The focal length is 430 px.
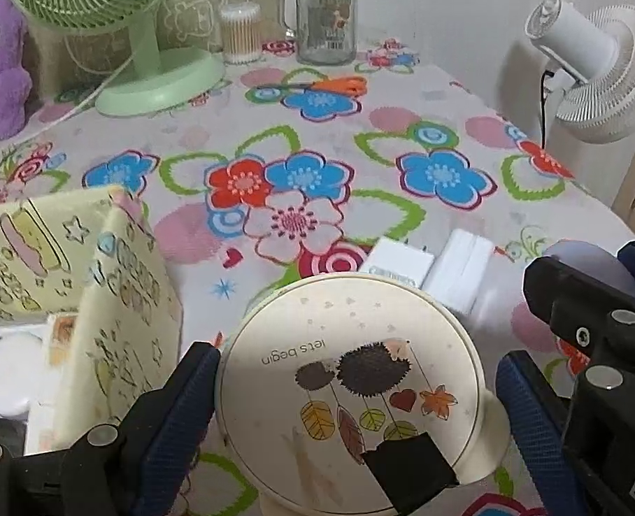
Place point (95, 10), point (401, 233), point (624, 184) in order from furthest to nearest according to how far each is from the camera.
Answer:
point (624, 184) > point (95, 10) > point (401, 233)

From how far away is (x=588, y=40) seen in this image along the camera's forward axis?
21.24 inches

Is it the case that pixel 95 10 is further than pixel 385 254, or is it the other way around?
pixel 95 10

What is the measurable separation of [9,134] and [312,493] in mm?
580

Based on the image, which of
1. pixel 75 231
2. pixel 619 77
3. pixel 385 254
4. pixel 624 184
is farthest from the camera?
pixel 624 184

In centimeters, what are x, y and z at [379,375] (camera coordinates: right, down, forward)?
(1.6, 3.1, 11.1)

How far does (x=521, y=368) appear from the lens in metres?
0.10

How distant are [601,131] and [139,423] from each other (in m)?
0.77

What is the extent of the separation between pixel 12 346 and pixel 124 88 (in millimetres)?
358

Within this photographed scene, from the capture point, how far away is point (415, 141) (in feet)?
1.24

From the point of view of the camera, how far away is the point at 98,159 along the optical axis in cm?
38.4

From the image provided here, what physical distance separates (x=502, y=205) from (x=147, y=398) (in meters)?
0.30

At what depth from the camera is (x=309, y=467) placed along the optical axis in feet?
0.32

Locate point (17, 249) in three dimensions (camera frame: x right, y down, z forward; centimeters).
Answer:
(-16.3, -0.2, 19.2)

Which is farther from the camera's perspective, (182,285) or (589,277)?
(182,285)

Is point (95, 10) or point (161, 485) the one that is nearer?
point (161, 485)

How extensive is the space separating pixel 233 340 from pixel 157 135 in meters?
0.36

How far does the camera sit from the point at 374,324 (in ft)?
0.40

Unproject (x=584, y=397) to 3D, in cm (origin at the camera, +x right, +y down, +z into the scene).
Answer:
(4.3, 2.4, 5.8)

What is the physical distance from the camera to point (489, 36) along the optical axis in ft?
2.27

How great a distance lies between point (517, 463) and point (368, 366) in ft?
0.42

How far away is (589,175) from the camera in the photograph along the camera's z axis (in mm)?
1096

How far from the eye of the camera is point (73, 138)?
1.392ft
